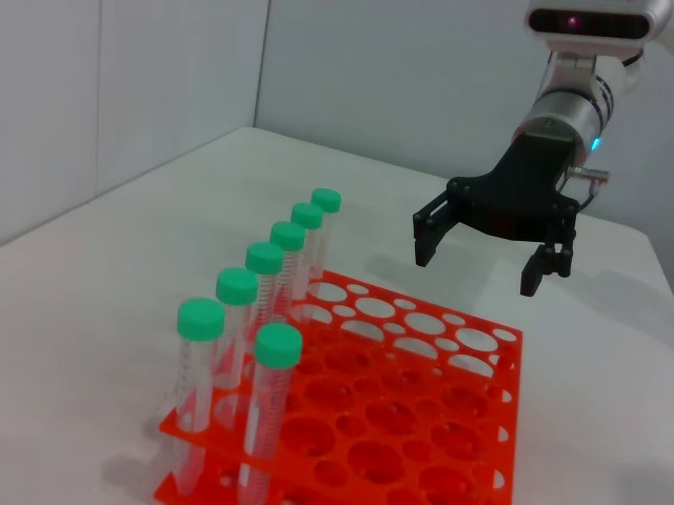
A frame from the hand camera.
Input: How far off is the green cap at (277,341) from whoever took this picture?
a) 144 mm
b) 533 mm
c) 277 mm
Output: c
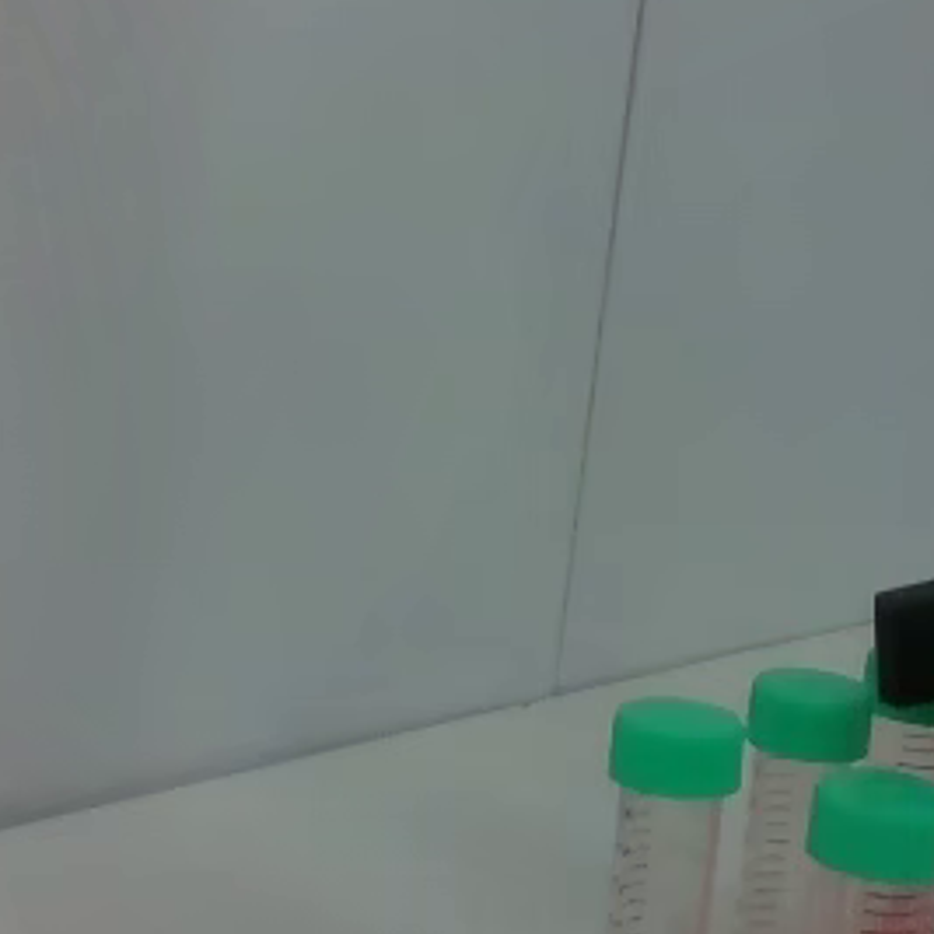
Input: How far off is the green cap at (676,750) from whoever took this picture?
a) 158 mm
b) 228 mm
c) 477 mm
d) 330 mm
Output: d
